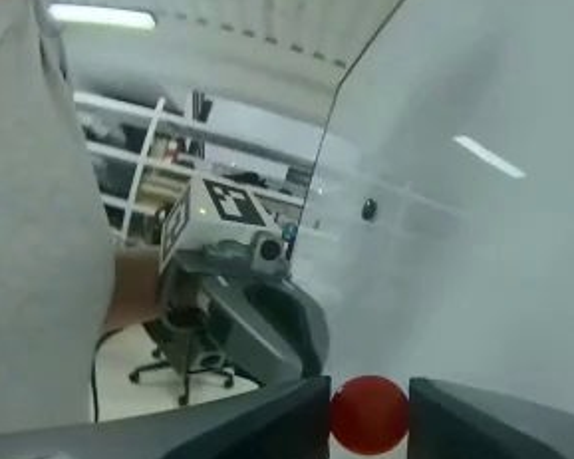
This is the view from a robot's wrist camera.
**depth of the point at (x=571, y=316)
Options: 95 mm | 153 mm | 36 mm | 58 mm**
95 mm

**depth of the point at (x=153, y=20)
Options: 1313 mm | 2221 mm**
2221 mm

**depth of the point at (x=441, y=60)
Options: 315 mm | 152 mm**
315 mm

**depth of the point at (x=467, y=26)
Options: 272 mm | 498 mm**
272 mm

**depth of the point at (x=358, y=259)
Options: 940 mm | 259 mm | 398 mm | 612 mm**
398 mm

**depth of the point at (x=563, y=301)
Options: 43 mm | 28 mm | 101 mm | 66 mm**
101 mm

